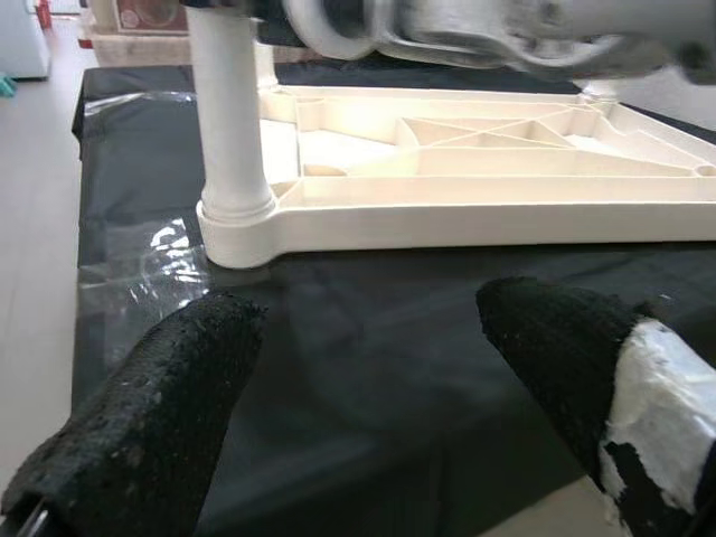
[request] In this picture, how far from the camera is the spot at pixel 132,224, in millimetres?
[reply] roughly 350 millimetres
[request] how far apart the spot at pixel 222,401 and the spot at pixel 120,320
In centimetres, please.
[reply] roughly 21.2 centimetres
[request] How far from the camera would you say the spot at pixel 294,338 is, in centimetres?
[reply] roughly 25.4 centimetres
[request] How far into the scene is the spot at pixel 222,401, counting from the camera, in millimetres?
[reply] roughly 79 millimetres
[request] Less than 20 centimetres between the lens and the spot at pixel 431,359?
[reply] no
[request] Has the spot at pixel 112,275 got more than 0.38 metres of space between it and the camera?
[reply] no
